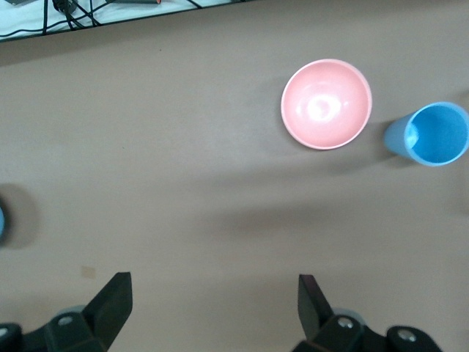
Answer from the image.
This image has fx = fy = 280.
1. If I push the pink bowl seen at column 326, row 98 from its right side, will it move toward the centre or away from the centre of the photo?
toward the centre
2. Would swinging the camera right bring the blue cup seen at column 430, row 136 closer to the middle of the image?
yes
3. After a quarter turn to the right, which edge would the blue cup be closer to, the bottom or top?
bottom
